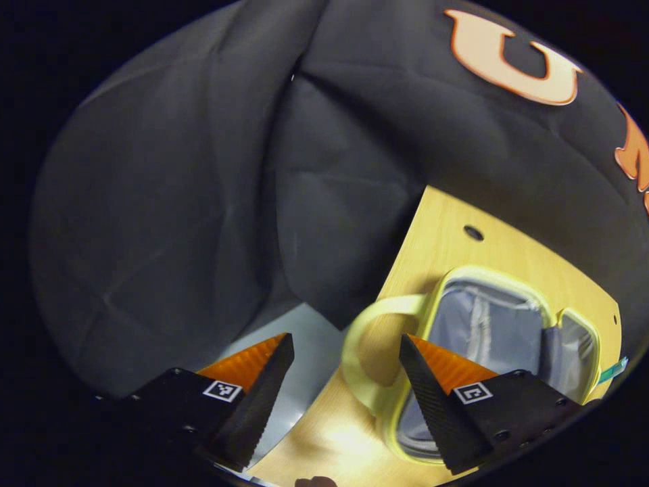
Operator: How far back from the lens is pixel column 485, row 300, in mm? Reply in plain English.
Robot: Measured from the camera, pixel column 485, row 300 is 206 mm away.
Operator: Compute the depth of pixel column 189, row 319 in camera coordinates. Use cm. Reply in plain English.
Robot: The estimated depth of pixel column 189, row 319 from the camera is 43.2 cm.
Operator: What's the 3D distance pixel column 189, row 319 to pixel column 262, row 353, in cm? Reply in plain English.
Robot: The real-world distance between pixel column 189, row 319 and pixel column 262, row 353 is approximately 46.1 cm.
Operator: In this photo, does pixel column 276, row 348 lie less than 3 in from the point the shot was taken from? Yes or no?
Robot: no
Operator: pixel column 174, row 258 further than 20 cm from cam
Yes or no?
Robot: yes
